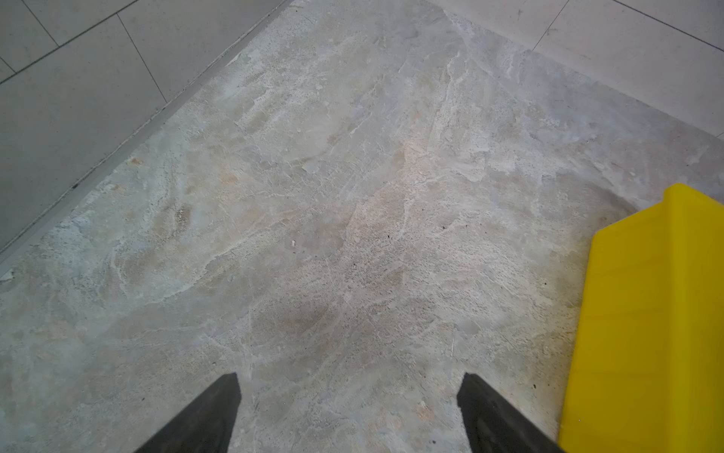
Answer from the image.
**Question:** Distance of the surface at (494, 102) from the lens (cm)? Return JSON.
**Answer:** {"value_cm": 34}

**Question:** Of the surface at (264, 220) and the surface at (518, 139), is the latter farther from the camera? Return JSON.
**Answer:** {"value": true}

**Question:** Depth estimate for the surface at (358, 405), please. (in cm) Return JSON.
**Answer:** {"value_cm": 18}

**Question:** Tell me the distance from the viewpoint to the surface at (625, 230). (in cm) Return JSON.
**Answer:** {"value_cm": 24}

**Question:** distance camera the surface at (629, 351)
(in cm) Return JSON.
**Answer:** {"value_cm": 18}

**Question:** camera to the surface at (505, 68) distance pls
(in cm) Return JSON.
**Answer:** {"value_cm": 37}

**Question:** What's the 3D distance the surface at (625, 230) to the surface at (505, 68) (cm)? Return JSON.
**Answer:** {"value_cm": 26}

